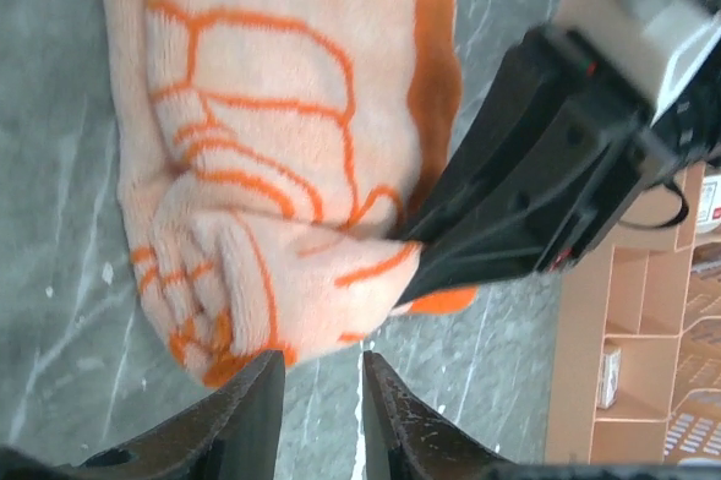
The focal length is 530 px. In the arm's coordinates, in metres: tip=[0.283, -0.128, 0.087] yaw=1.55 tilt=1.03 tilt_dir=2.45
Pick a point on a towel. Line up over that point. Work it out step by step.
Towel: at (288, 97)
Spot straight below the gripper: (233, 334)
Gap right in the image ≈ 0.034 m
Gap up in the image ≈ 0.084 m
Image right, in the arm's axes = (cos(yaw), sin(yaw)) = (cos(1.55), sin(1.55)) = (0.021, 1.000)
Image up, in the arm's axes = (-sin(yaw), cos(yaw)) = (-1.000, 0.021)
Move = gap right * image right + gap up * image up = 0.034 * (0.021, 1.000) + 0.084 * (-1.000, 0.021) = (-0.083, 0.036) m
Goal = tip + move = (0.283, -0.128) + (-0.083, 0.036) = (0.200, -0.092) m
Distance to move = sqrt((-0.083)^2 + 0.036^2) = 0.090 m
Already lined up (within 0.02 m)? 0.090 >= 0.02, so no
